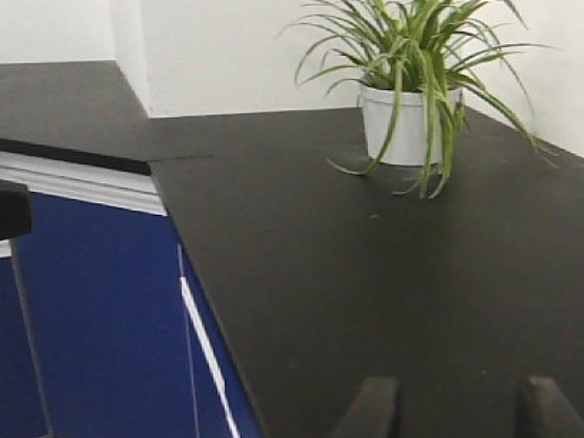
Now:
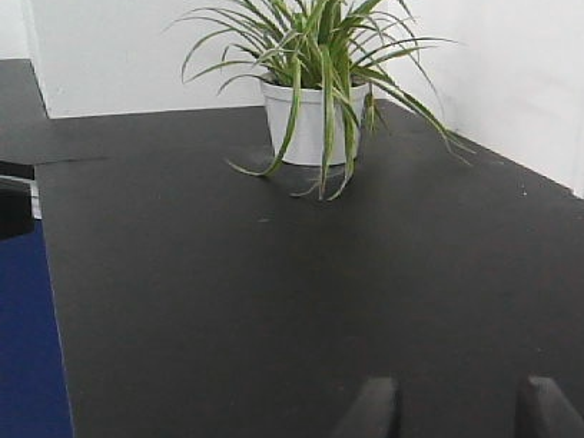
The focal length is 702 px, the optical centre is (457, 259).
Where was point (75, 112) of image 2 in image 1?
[175, 112]
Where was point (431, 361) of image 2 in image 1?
[559, 348]
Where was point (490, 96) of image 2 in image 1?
[573, 100]
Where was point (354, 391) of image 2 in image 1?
[494, 373]
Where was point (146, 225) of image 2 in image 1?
[268, 218]
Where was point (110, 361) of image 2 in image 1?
[269, 340]
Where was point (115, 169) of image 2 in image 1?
[226, 166]
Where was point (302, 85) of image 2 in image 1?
[403, 88]
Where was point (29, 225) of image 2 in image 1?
moved
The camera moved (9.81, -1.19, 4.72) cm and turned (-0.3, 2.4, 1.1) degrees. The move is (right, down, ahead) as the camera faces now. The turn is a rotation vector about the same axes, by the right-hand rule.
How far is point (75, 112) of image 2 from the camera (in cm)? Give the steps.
Match in image 1: (175, 112)
Lens distortion: small
With the camera's turn undone = (175, 112) rotated by (0.3, -2.4, -1.1) degrees = (137, 111)
Shift in x = 137 − 75 = 62 px
Pixels from centre = 137 − 457 = -320 px
Depth = (focal length × move right − pixels from centre × move ahead) / shift = (702 × 9.81 − (-320) × 4.72) / 62 = (6886.62 − (-1510.4)) / 62 = 8397.02 / 62 = 135.4 cm
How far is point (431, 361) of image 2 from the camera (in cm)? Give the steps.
Match in image 1: (559, 348)
Lens distortion: small
With the camera's turn undone = (559, 348) rotated by (0.3, -2.4, -1.1) degrees = (531, 342)
Shift in x = 531 − 431 = 100 px
Pixels from centre = 531 − 457 = 74 px
Depth = (focal length × move right − pixels from centre × move ahead) / shift = (702 × 9.81 − 74 × 4.72) / 100 = (6886.62 − 349.28) / 100 = 6537.34 / 100 = 65.4 cm
